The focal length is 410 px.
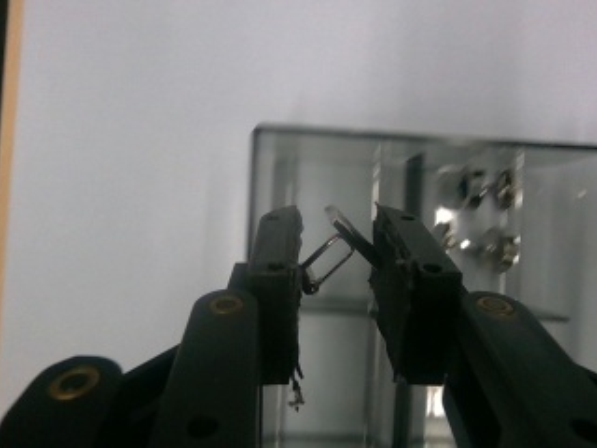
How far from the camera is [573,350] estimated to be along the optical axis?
177 mm

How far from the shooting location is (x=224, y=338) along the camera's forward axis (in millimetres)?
64

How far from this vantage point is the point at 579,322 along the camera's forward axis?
177mm

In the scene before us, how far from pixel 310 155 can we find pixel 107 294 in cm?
10.3

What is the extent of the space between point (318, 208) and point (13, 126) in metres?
0.133

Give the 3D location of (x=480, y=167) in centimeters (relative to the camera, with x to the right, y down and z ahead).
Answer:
(7.5, -2.3, 16.6)

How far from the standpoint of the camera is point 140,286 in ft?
0.558

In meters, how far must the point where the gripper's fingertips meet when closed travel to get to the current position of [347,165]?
0.068

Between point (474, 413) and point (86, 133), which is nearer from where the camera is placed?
point (474, 413)

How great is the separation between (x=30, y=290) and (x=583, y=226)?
0.783ft

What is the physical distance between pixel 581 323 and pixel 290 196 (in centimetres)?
13.9

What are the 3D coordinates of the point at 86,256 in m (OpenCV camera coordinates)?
(-0.089, 0.014, 0.169)

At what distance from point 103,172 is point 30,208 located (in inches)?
1.33

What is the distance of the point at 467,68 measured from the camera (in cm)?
17.7

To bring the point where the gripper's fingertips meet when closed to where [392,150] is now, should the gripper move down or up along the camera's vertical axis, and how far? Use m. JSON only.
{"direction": "up", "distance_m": 0.033}

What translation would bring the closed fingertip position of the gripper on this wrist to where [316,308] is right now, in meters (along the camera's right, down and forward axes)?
(-0.001, 0.030, 0.060)

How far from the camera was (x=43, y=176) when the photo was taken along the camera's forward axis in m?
0.169

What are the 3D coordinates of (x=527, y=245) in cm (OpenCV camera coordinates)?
(9.9, 0.9, 17.6)

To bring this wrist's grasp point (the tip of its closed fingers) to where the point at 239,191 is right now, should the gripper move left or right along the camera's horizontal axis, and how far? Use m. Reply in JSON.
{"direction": "left", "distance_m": 0.033}

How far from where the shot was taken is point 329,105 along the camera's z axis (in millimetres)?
174

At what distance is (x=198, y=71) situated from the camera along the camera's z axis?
172 mm

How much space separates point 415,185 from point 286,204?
5.5 cm

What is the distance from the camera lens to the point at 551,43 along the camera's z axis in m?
0.179

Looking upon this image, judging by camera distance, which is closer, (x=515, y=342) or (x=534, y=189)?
(x=515, y=342)

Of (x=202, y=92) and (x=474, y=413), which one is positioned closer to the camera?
(x=474, y=413)
